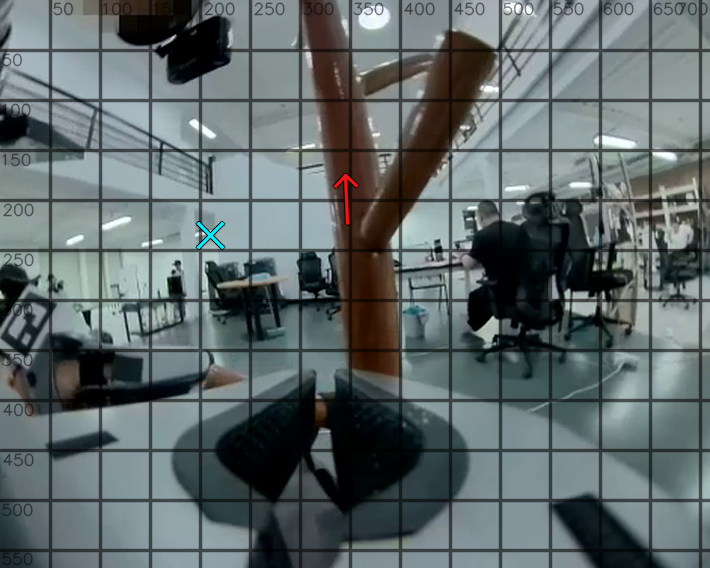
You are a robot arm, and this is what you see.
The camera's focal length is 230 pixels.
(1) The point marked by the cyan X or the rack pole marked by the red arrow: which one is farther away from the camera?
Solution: The point marked by the cyan X
